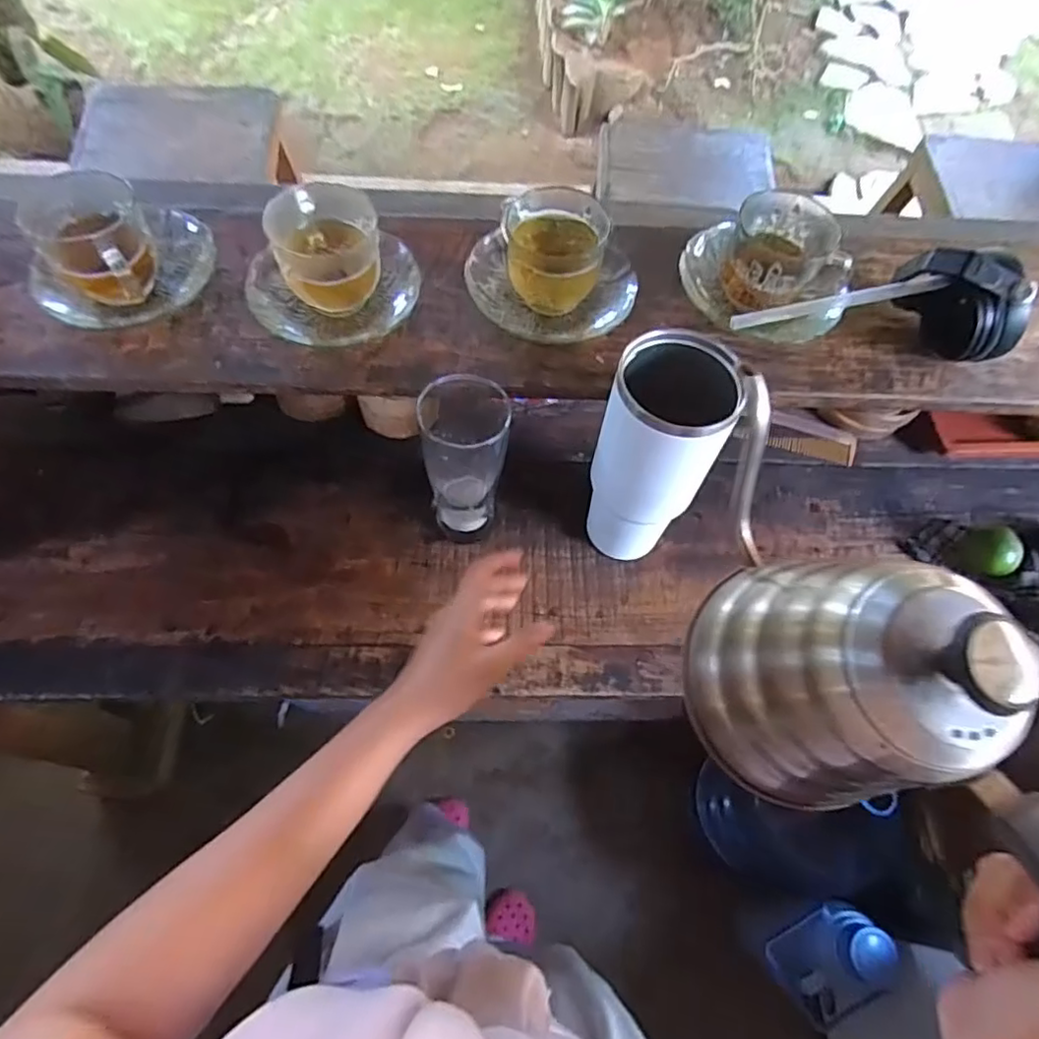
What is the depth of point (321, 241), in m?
0.451
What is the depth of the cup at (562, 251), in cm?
50.6
